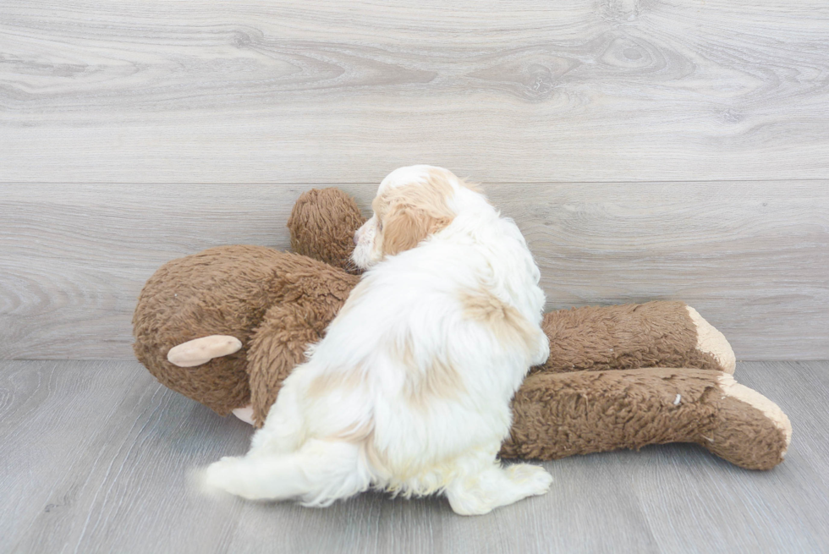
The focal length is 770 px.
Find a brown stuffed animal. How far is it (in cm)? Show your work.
Location: (554, 407)
Edges: (143, 295), (787, 422)
Size in the image = sqrt((787 - 143)**2 + (422 - 295)**2) = 656 px
Actual size ~ 57.0 cm
Distance from the camera = focal length * actual size / size in the image = 770 * 57.0 / 656 = 66.9 cm
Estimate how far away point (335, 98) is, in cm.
73.5
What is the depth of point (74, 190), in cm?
77.6
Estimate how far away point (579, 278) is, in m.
0.80
